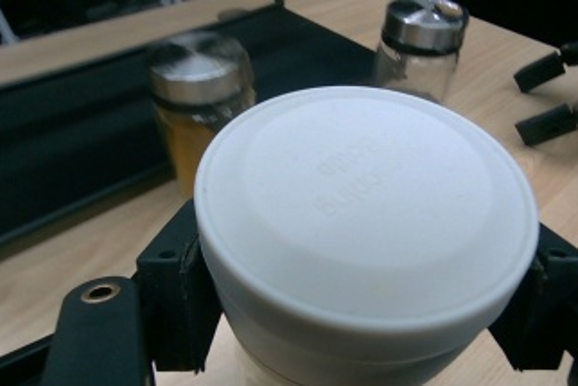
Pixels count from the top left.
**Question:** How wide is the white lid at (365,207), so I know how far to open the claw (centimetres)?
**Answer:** Somewhere near 6 cm.

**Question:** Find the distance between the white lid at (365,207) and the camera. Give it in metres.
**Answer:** Close to 0.07 m.

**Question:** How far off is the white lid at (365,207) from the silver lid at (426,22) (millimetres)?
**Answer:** Just about 217 mm.

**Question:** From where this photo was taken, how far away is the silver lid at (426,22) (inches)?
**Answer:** Somewhere near 9 in.

